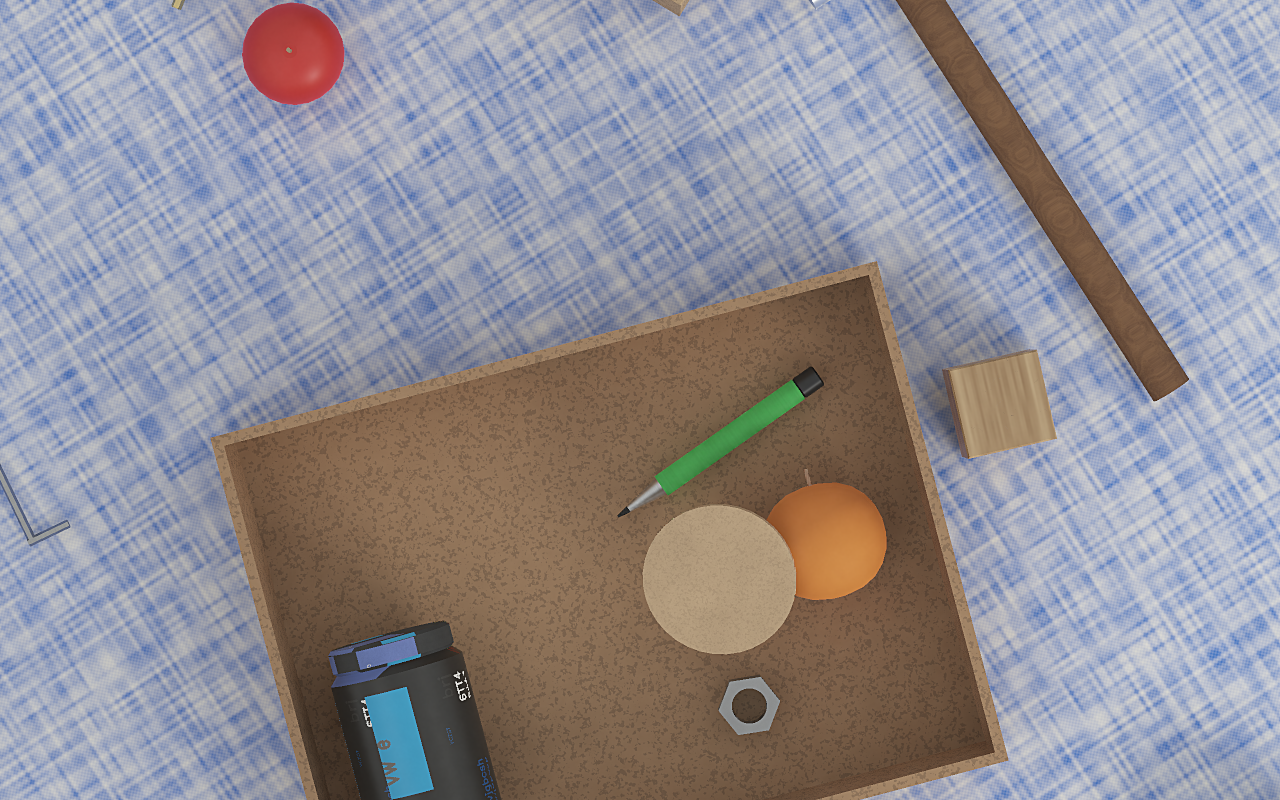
In the real world, how wide is the cube at x=999, y=403 in m?
Around 0.06 m, I'd say.

will need to grip the coaster, how wide is it
(Unit: m)
roughly 0.09 m

What would you say the width of the nut is in m?
0.03 m

Kindly provide the distance between the cube at x=999, y=403 and the nut at x=754, y=724. (Unit: m)
My estimate is 0.24 m.

